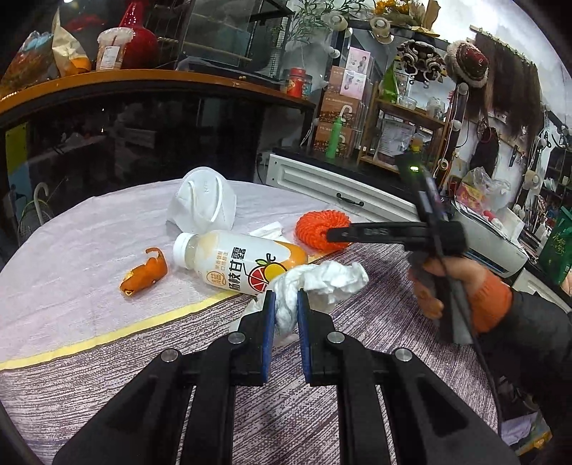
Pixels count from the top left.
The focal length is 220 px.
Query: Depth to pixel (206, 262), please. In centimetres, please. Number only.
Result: 20.5
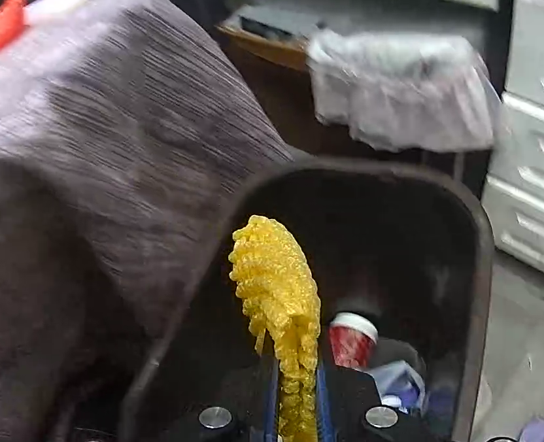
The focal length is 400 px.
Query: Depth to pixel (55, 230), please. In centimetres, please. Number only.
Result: 18.6
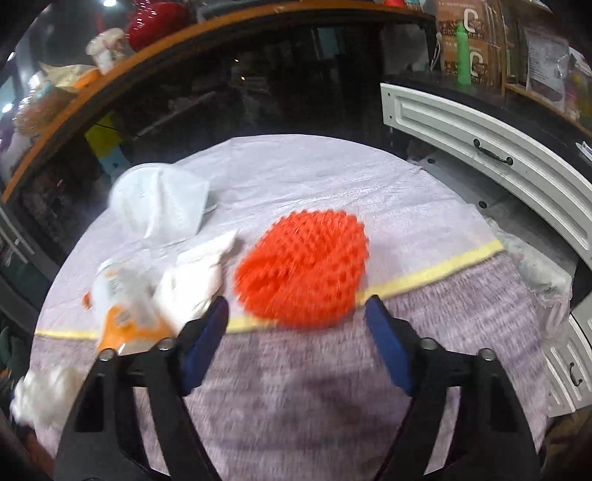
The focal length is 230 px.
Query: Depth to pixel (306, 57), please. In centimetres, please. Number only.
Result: 108.1
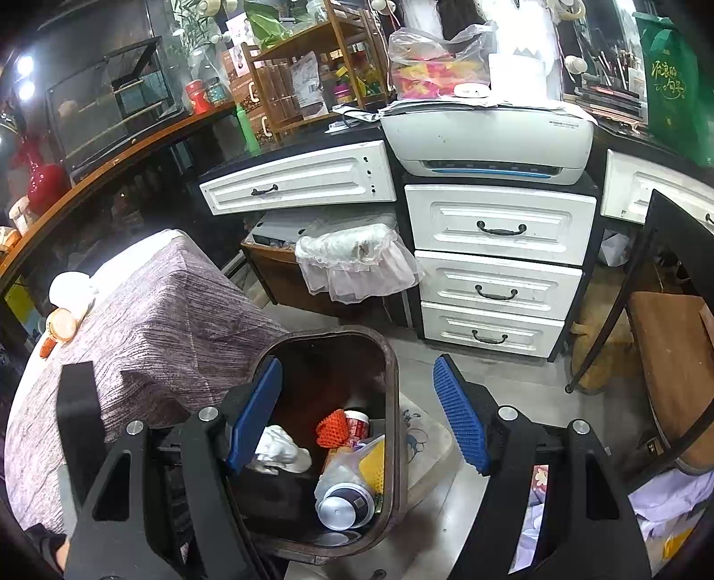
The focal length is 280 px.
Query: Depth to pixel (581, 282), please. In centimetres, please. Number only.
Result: 48.5
